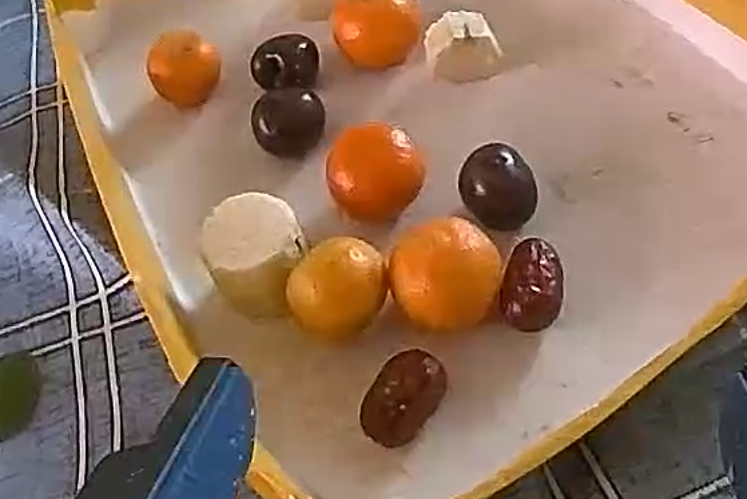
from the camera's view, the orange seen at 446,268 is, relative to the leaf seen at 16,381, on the right.
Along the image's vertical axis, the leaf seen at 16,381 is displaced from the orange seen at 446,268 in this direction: down.
